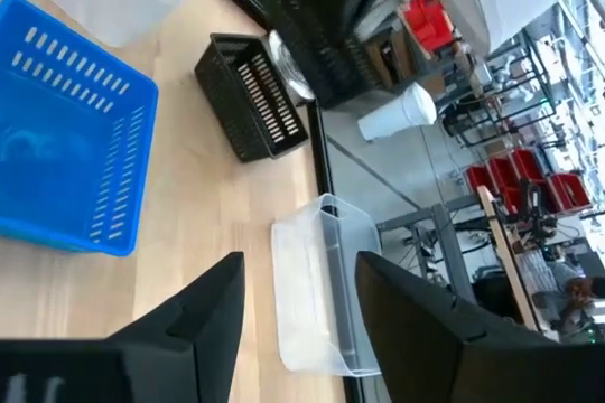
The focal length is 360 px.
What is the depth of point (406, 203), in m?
3.645
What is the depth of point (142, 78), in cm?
28.8
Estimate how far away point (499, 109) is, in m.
4.331
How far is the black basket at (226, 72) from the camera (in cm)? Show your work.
Physical span ≈ 15.2 cm
Opposite edges: (215, 33), (278, 156)
Span in the image = sqrt((278 - 215)^2 + (156 - 33)^2) = 138 px
Depth = focal length * physical span / span in the image = 360 * 15.2 / 138 = 39.7 cm
